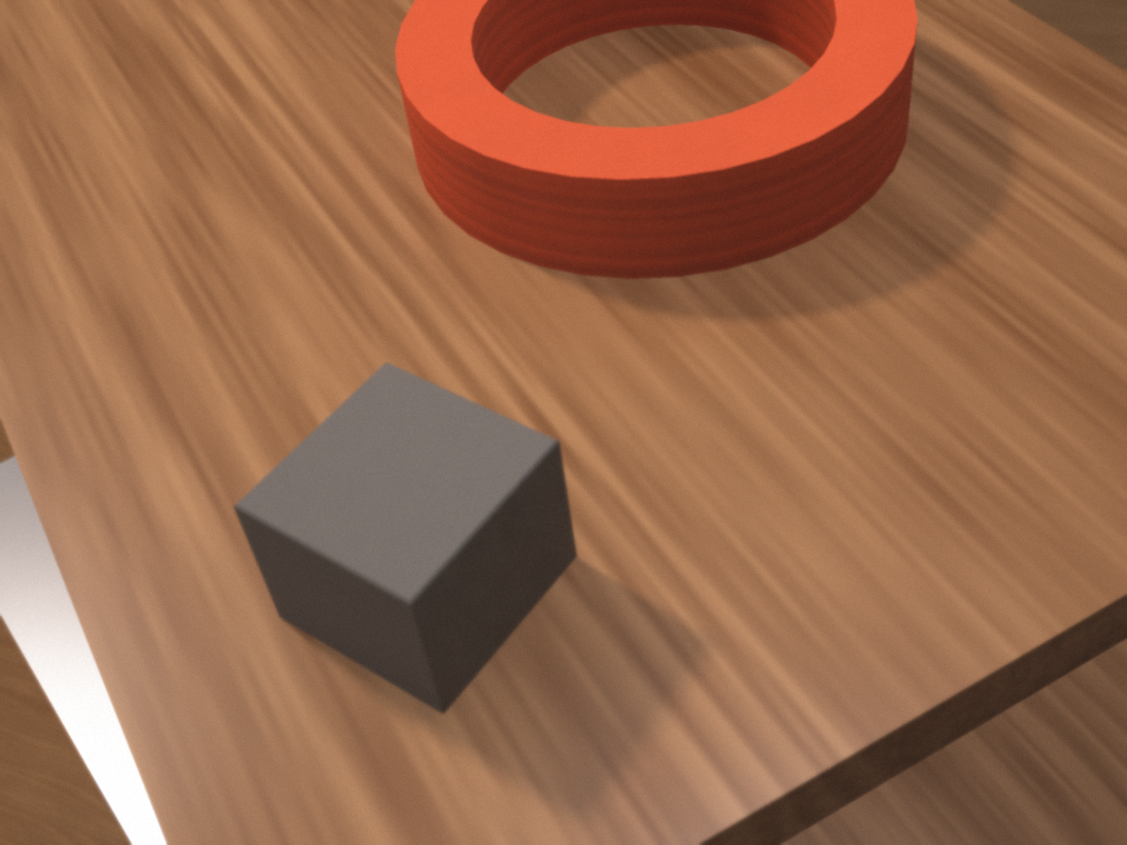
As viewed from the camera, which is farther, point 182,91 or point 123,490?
point 182,91

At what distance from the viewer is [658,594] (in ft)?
0.739

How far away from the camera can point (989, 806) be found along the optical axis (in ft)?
1.105

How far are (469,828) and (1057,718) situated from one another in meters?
0.202

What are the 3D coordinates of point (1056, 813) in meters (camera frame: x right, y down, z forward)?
(0.115, 0.092, 0.334)

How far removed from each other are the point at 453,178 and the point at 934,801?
0.185 m

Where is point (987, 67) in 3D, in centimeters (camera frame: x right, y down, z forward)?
(9.4, -7.9, 31.5)

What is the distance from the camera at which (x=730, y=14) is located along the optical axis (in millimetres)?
333

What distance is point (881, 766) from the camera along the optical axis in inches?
8.29

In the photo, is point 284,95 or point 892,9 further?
point 284,95

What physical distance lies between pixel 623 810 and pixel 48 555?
478mm

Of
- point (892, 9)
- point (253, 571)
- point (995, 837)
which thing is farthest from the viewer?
point (995, 837)

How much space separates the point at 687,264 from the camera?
0.275 metres

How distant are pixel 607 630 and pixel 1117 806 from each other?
0.176 meters

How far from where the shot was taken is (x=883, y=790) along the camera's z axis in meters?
0.342

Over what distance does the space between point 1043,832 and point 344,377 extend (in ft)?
0.641

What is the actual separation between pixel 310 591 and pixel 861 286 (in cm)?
12.1

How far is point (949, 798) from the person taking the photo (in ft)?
1.113

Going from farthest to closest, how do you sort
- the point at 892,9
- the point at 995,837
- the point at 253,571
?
the point at 995,837 → the point at 892,9 → the point at 253,571

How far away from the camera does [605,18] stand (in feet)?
1.107

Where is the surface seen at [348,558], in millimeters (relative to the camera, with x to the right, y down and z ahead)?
(-30, 19, 200)

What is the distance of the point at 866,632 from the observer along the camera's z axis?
0.216 metres

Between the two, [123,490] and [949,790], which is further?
[949,790]
